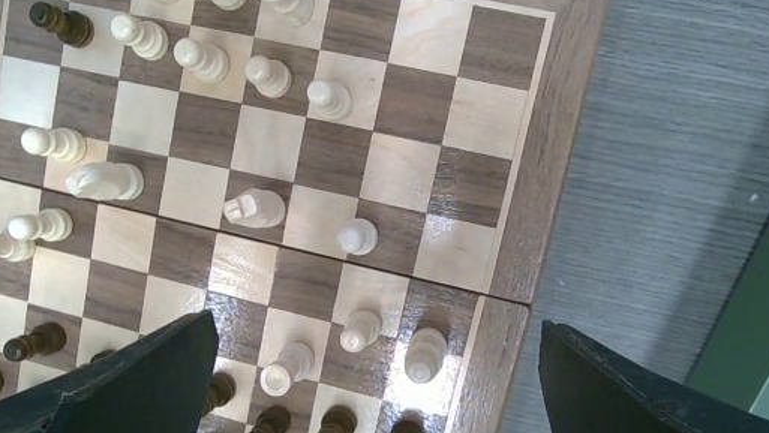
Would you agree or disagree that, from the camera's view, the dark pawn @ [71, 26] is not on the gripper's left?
Disagree

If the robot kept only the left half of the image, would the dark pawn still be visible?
Yes

